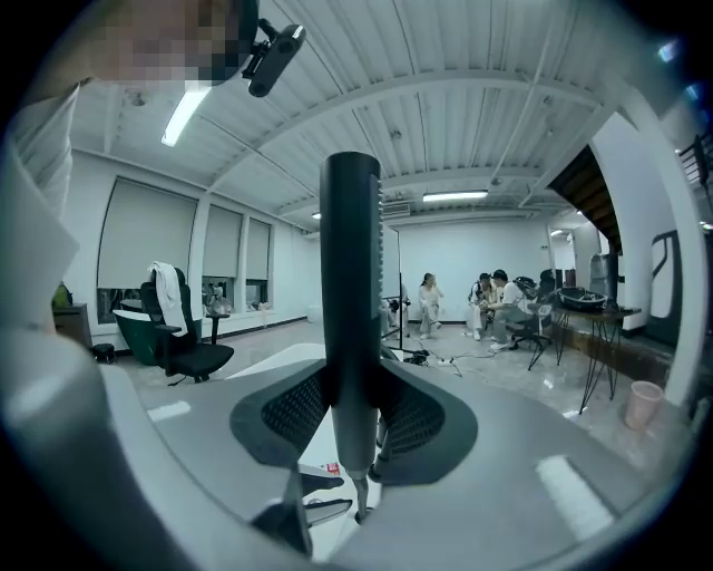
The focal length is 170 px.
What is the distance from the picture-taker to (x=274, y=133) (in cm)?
154.8

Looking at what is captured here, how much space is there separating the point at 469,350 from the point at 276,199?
15.237 feet

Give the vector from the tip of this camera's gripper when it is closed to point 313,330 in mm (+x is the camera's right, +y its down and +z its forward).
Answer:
(-991, 1100, 3644)

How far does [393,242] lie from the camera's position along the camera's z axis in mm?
2127

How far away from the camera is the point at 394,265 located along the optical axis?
211.4cm

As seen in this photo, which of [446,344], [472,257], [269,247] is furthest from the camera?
[269,247]

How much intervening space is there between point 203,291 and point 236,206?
192.5 centimetres

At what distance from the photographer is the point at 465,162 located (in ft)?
6.87

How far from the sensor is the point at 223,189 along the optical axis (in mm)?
2497

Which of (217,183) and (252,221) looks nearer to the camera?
(217,183)

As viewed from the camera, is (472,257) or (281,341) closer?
(281,341)

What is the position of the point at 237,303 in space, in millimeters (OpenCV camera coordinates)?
(-2610, 508, 3247)

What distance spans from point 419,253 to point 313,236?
3082 millimetres

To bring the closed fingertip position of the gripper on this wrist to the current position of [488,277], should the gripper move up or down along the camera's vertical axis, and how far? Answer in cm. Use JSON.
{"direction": "up", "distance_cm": 11.5}

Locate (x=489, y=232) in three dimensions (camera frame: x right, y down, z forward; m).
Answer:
(3.142, -1.142, 3.316)

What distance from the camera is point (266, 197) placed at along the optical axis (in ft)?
10.73

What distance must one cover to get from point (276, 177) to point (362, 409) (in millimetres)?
3487

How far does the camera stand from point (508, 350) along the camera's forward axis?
5.990 feet

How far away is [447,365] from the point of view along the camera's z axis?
1759 millimetres

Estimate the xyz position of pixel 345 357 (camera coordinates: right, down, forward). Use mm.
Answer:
(-6, 44, 92)

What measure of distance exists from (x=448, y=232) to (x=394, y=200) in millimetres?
1516

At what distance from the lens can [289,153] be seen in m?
2.06

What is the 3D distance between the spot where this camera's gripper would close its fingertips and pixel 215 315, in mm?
1783

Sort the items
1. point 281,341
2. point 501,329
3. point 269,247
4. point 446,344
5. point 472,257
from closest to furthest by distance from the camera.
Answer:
1. point 501,329
2. point 446,344
3. point 281,341
4. point 472,257
5. point 269,247

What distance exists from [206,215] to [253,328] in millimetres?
2563

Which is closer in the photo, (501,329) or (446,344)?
(501,329)

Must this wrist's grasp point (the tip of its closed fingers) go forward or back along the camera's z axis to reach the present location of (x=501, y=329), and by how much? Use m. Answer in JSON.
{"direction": "forward", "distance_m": 1.843}
